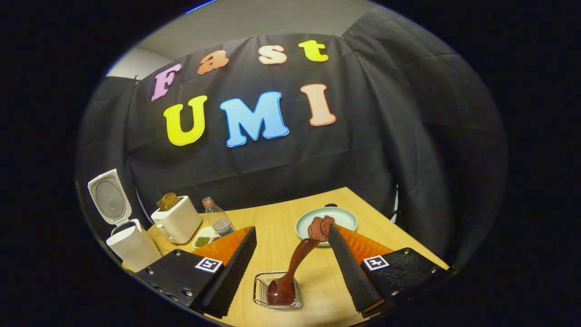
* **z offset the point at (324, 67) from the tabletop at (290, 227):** 9.6 inches.
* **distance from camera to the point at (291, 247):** 14.8 inches.
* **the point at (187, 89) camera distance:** 25.6 inches.
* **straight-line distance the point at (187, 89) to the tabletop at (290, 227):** 42.5 inches.
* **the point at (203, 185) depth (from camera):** 30.5 inches.
